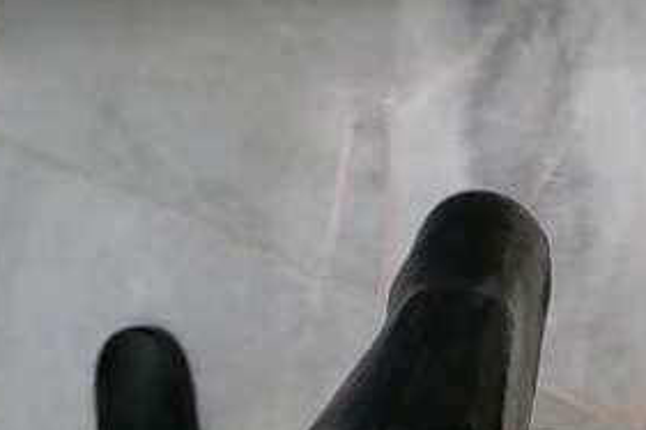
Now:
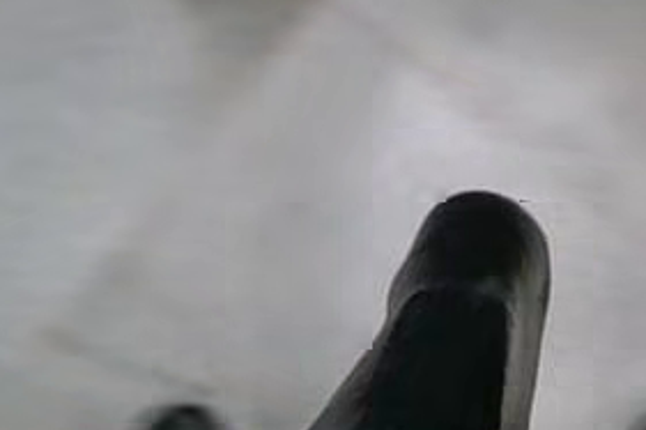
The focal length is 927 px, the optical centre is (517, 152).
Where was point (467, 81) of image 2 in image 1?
[112, 167]
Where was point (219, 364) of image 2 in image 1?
out of view
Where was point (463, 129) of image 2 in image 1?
[117, 214]
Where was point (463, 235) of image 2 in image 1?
on the gripper
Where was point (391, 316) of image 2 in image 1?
on the gripper
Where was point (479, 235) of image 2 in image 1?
on the gripper
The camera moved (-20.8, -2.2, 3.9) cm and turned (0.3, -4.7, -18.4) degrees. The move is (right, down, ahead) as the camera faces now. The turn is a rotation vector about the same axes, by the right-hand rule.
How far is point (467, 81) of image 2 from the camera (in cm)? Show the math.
In image 1: (112, 167)
Lens distortion: small
Corrected for the turn = (112, 167) rotated by (-0.3, 4.7, 18.4) degrees = (213, 59)
Parallax in x = 213 - 467 = -254 px
Pixels from centre = 213 - 517 = -304 px
Depth = (focal length · move right - pixels from centre · move ahead) / parallax = (927 · (-20.8) - (-304) · 3.9) / (-254) = (-19281.6 - (-1185.6)) / (-254) = -18096 / (-254) = 71.2 cm
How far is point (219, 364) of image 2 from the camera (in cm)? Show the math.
In image 1: out of view, so can't triangulate
Depth ≈ 66.4 cm
